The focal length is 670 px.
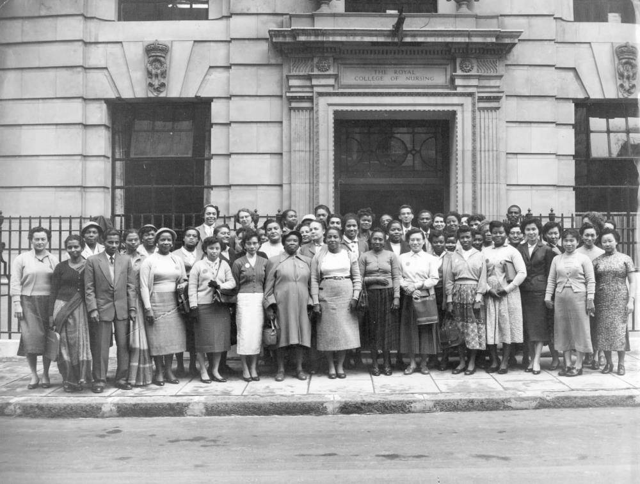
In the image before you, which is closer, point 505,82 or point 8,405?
point 8,405

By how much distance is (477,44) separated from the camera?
42.1 feet

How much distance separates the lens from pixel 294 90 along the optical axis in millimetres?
13133

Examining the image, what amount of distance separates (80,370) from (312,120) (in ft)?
22.8

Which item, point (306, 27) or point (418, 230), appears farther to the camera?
point (306, 27)

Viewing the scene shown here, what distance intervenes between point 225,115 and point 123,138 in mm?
2370

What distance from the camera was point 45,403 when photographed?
7598mm

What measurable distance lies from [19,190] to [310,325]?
7.78 metres

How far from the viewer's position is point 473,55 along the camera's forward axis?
13.1m

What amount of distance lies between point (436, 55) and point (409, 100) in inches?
40.8

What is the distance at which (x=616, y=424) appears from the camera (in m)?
6.73

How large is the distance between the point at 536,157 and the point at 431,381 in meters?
6.55

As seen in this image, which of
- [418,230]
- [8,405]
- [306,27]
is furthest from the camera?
[306,27]

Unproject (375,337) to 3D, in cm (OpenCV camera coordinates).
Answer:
(74, 128, 893)

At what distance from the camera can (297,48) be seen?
514 inches

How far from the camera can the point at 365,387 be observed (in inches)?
321

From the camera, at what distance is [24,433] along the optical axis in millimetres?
6773

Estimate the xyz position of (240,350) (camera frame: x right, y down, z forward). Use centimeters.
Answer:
(-103, 140, 860)

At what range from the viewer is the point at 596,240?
9.65 m

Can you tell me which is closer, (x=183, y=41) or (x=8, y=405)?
(x=8, y=405)

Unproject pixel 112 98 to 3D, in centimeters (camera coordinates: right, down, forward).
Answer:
(-421, -291, 1355)

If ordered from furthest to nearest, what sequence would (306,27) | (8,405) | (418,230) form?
(306,27) > (418,230) > (8,405)

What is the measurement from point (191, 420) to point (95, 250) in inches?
117
